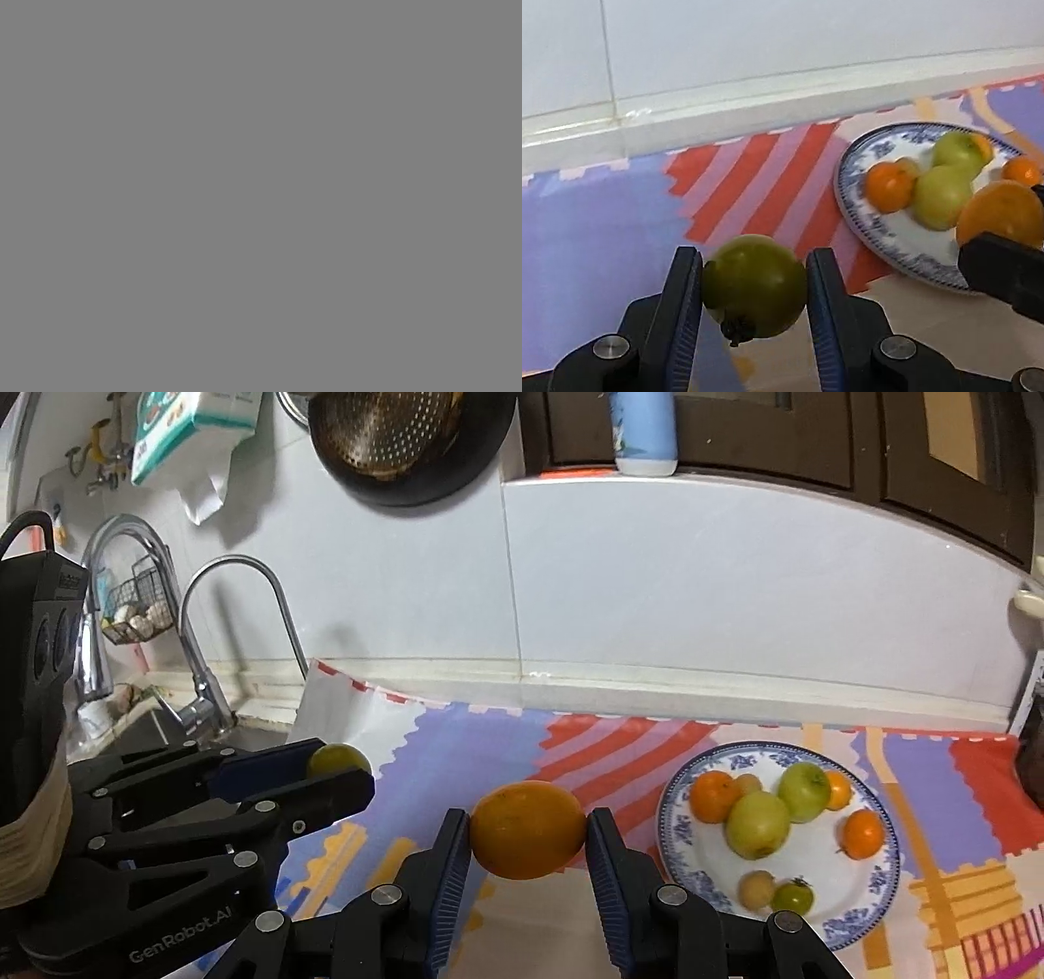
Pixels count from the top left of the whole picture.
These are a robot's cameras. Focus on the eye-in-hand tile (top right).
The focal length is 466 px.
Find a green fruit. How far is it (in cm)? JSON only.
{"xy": [754, 287], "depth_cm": 11.0}
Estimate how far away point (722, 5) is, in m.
0.377
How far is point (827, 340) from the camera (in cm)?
8.6
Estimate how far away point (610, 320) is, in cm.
27.7
